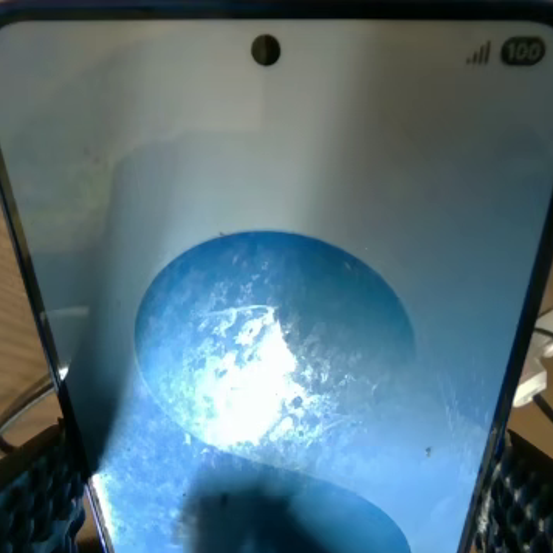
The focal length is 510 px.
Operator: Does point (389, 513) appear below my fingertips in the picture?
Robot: yes
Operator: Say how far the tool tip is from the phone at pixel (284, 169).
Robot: 56 mm
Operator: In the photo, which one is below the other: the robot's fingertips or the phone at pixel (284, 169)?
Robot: the robot's fingertips
